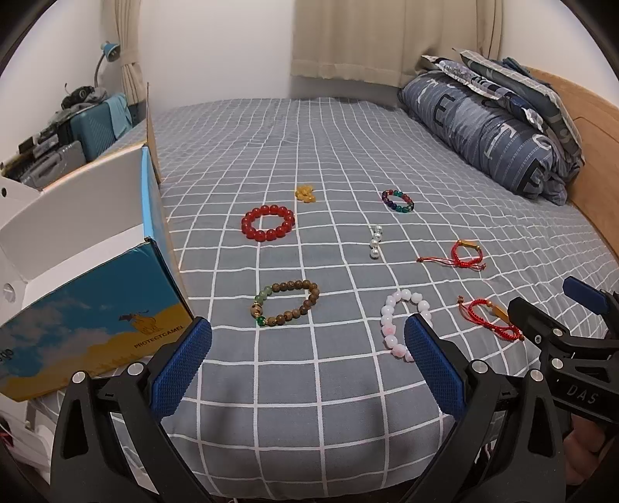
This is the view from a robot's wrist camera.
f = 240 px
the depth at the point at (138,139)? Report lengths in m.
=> I'd say 0.738 m.
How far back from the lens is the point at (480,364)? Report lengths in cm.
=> 6.2 cm.
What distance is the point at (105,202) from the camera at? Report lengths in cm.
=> 24.7 cm, roughly.
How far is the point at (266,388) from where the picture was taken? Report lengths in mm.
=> Somewhere near 164 mm.
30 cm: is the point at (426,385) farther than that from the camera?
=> No.
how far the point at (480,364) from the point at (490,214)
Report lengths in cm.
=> ~46.8 cm
